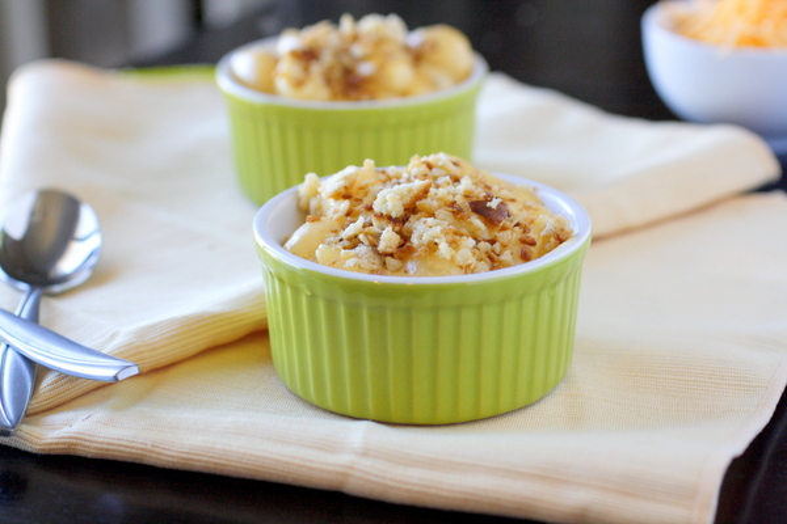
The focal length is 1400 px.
If you measured straight from the toasted crumb topping at (421, 219) to the green ramekin at (420, 328) with a ruler, what would you get? (Unit: cm)
3.4
With the gripper opened to 4.2 cm, will the green ramekin at (420, 328) fit between the fingers? Answer yes or no.
No
What's the overall length of the toasted crumb topping at (421, 219)? (Unit: cm)
7.2
